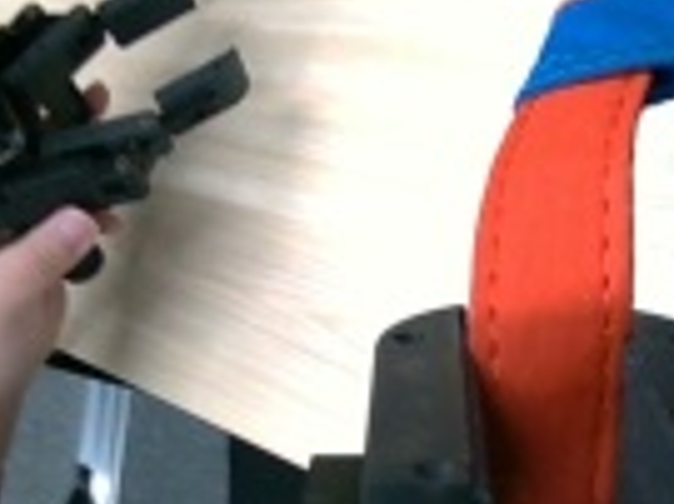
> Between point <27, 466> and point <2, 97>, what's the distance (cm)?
153.9
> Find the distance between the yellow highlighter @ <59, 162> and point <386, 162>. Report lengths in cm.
can't see any yellow highlighter
